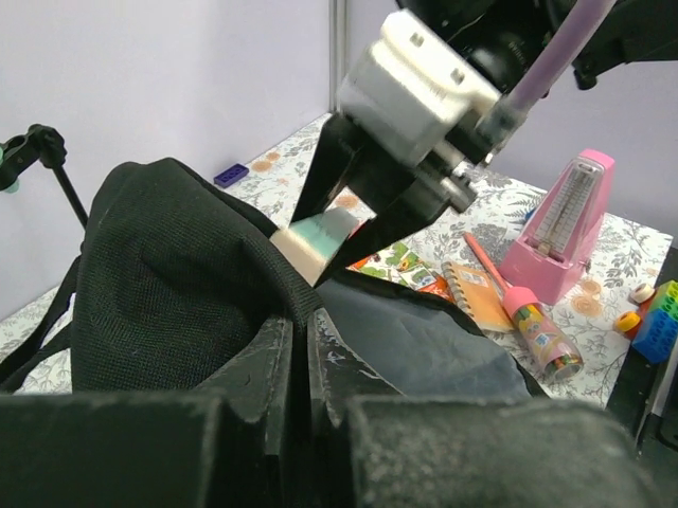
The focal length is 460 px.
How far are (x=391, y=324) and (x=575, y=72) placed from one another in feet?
0.626

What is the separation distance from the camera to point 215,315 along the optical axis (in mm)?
140

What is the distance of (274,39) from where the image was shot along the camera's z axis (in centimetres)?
81.8

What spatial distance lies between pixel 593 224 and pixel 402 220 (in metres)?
0.497

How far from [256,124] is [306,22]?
0.212 metres

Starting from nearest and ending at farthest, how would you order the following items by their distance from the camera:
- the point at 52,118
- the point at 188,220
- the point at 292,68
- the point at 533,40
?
1. the point at 188,220
2. the point at 533,40
3. the point at 52,118
4. the point at 292,68

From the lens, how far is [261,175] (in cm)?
87.9

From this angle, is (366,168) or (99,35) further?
(99,35)

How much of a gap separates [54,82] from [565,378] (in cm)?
72.7

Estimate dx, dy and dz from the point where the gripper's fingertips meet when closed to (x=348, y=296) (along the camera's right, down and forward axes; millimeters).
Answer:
(19, 14, 213)

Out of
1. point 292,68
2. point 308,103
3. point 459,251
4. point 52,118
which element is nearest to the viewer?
point 52,118

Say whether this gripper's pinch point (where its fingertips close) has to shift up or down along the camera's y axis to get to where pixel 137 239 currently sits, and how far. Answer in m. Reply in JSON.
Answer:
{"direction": "up", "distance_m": 0.025}

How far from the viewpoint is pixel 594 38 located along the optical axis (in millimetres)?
227

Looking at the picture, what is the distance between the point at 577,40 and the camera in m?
0.142

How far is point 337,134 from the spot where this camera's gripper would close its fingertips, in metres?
0.101

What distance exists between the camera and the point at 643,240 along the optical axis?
0.753m

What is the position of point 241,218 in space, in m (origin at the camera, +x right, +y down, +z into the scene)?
(-0.032, -0.012, 0.148)

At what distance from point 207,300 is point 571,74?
786mm

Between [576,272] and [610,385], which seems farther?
[576,272]

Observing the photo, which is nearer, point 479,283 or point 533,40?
point 533,40

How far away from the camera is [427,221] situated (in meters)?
0.218

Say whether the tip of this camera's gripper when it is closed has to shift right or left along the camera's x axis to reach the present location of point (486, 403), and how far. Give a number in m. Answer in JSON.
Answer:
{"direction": "right", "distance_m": 0.023}

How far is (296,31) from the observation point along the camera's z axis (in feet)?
2.799

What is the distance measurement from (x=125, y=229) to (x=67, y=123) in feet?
1.768

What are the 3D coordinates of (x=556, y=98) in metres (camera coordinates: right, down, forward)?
(0.359, -0.257, 0.778)

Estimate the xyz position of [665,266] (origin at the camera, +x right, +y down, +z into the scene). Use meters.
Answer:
(0.503, 0.019, 0.732)

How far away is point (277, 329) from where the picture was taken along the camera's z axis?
0.117 m
